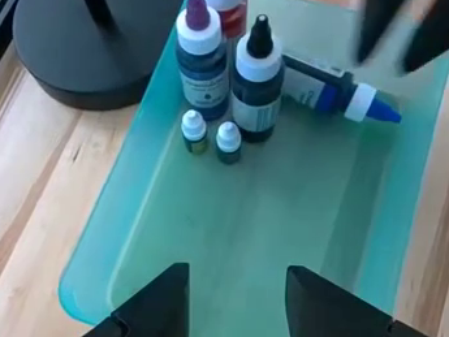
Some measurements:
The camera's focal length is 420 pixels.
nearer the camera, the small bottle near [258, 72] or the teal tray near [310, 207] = small bottle
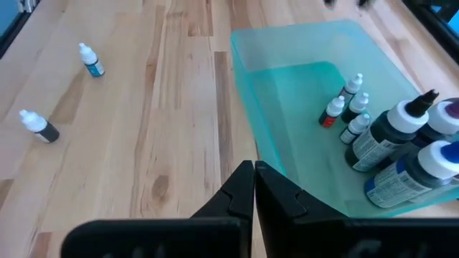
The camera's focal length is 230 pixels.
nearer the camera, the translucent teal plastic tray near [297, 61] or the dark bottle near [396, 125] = dark bottle
